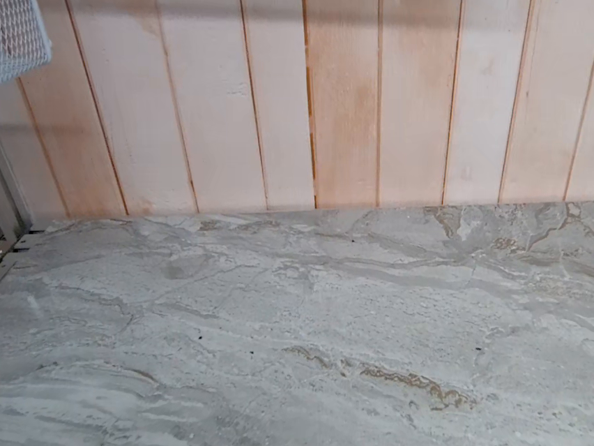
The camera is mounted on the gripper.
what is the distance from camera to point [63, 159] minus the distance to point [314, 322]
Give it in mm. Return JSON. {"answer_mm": 149}
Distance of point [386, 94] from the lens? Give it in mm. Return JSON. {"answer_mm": 433}
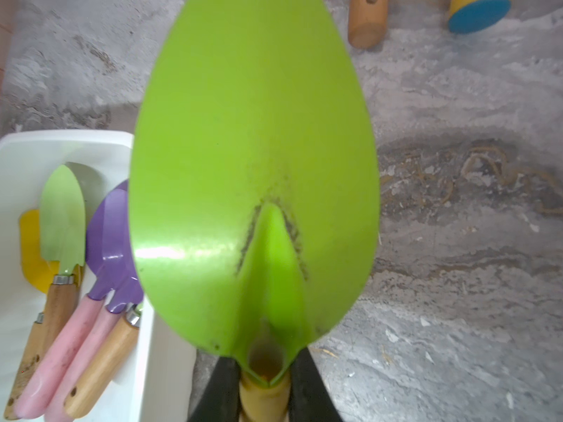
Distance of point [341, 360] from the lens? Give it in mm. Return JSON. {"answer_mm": 153}
